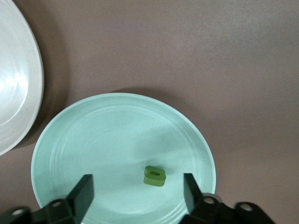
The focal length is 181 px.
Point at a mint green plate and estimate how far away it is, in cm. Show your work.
Pixel: (84, 140)
Opposite edges: (31, 158), (213, 158)
Apparent size = 213 - 31 = 182 px
Real size ≈ 18.9 cm
Depth = focal length * real size / apparent size = 181 * 18.9 / 182 = 18.8 cm
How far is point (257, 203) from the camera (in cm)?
22.9
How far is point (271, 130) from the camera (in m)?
0.206
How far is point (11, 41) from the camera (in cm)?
18.6
